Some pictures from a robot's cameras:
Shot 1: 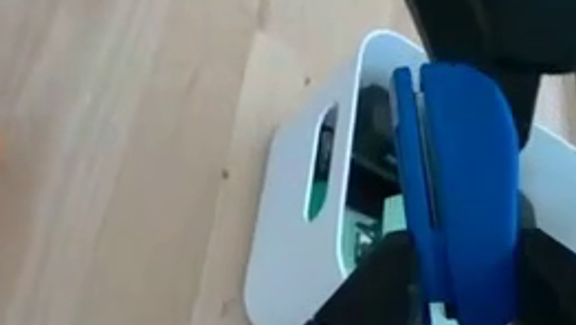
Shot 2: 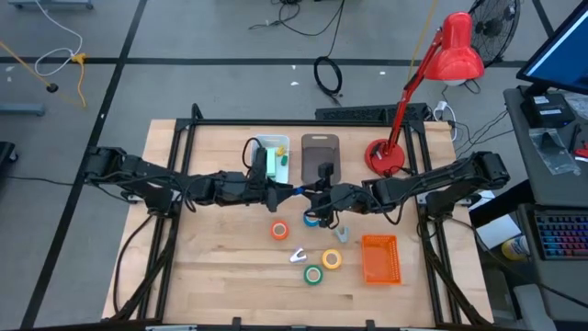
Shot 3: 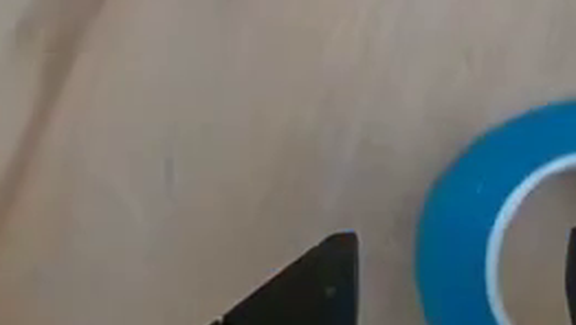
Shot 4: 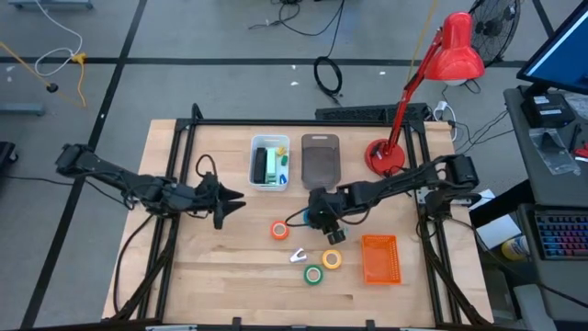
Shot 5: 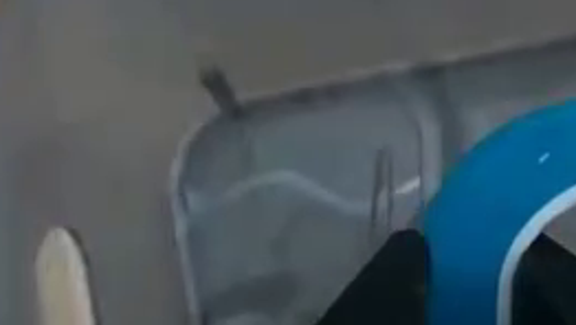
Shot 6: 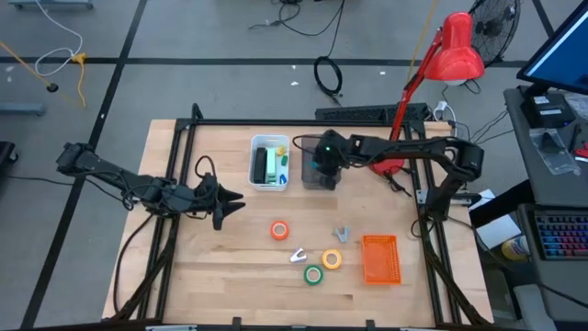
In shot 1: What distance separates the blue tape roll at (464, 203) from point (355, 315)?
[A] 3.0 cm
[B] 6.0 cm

A

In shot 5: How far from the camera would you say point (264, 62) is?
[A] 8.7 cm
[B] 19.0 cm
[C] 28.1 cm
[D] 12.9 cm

B

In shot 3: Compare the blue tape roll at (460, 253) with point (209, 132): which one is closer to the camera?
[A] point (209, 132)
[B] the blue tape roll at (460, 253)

B

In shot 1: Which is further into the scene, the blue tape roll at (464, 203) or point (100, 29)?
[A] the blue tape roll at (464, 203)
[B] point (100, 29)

B

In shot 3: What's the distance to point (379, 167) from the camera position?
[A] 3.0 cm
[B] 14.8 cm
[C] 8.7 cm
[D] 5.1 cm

B

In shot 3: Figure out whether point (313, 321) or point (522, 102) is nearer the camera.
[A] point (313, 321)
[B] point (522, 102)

A

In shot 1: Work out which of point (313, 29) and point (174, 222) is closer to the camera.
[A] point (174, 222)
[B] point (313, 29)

A

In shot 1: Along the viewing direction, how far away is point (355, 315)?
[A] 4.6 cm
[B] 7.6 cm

B

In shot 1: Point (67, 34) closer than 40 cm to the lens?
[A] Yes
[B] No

A

